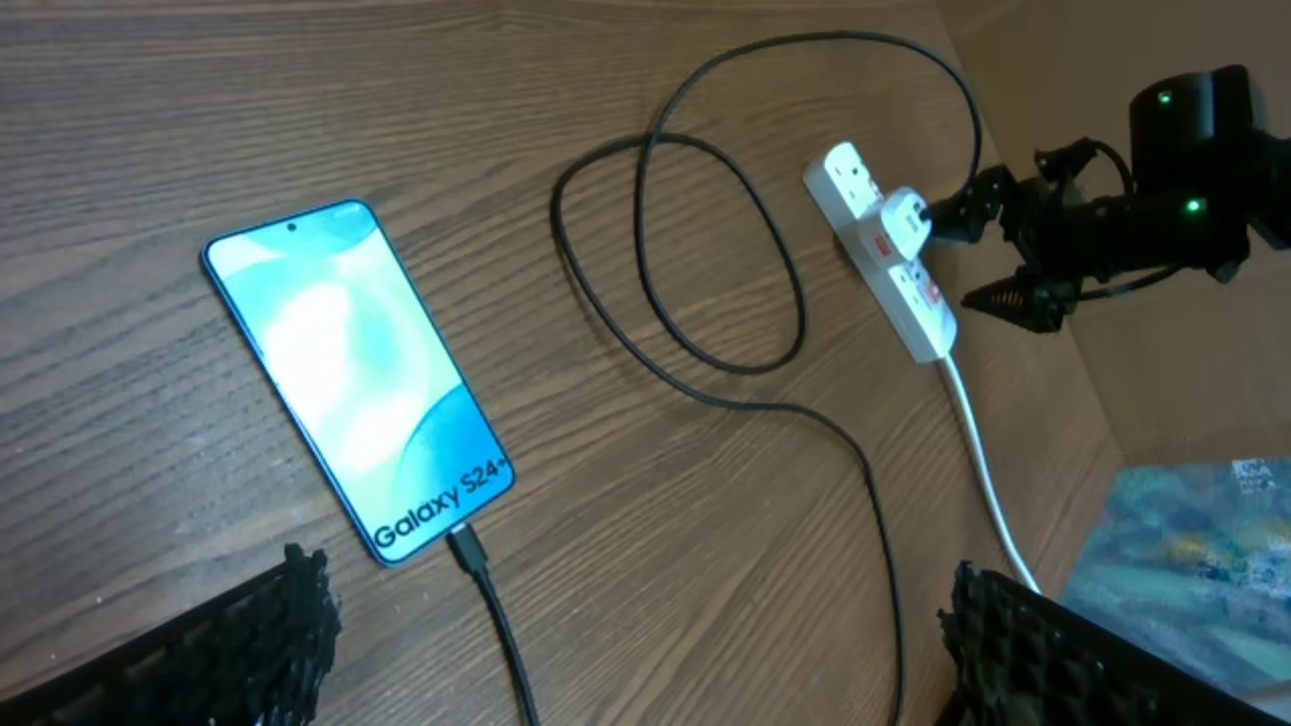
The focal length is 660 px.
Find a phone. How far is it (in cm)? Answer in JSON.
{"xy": [311, 279], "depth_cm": 28.8}
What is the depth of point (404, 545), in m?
0.287
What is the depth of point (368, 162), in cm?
32.4
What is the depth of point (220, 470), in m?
0.260
